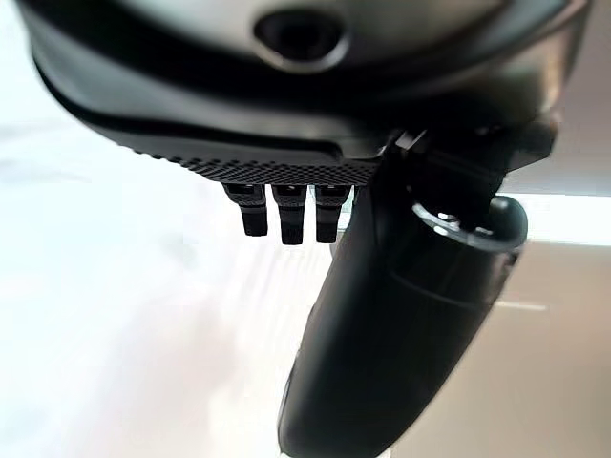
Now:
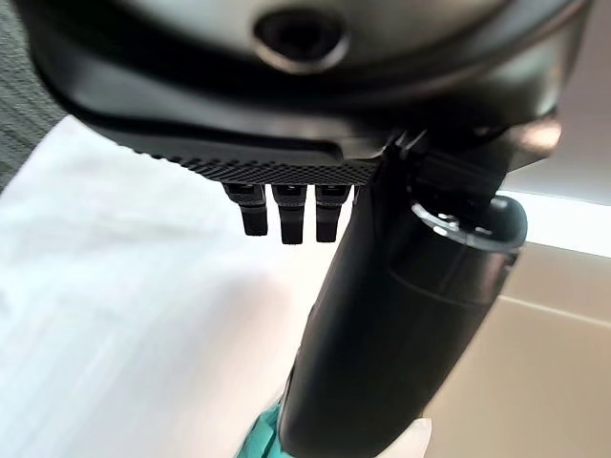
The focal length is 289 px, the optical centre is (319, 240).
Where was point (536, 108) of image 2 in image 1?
on the gripper
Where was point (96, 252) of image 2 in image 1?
out of view
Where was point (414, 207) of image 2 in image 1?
on the gripper
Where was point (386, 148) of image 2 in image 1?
on the gripper
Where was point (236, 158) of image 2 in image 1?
on the gripper
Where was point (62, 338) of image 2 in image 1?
out of view
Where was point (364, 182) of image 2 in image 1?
on the gripper
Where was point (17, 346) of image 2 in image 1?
out of view
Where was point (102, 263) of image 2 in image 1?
out of view
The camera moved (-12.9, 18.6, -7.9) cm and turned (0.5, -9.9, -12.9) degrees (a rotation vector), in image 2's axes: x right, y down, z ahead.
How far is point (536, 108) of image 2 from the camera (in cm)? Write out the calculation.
In image 1: it moves with the camera, so can't triangulate
Estimated depth ≈ 5.3 cm
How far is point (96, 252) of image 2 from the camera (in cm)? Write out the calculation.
In image 1: out of view, so can't triangulate
Estimated depth ≈ 23.5 cm
